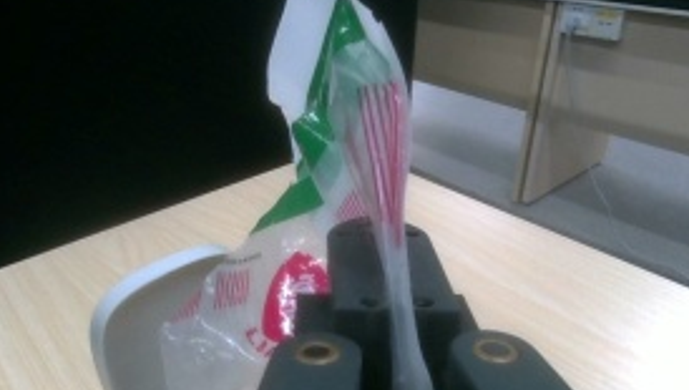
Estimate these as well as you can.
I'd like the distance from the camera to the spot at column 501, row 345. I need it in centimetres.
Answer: Looks like 7.2 cm.
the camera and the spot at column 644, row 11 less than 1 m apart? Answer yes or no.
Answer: no
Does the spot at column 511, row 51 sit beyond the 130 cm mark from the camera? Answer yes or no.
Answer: yes
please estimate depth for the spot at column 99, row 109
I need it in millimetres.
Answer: The camera is 900 mm from the spot at column 99, row 109.
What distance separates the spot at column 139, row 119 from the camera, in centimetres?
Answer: Depth: 95.3 cm.
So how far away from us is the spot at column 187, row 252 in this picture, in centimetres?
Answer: It's roughly 22.1 cm from the lens.
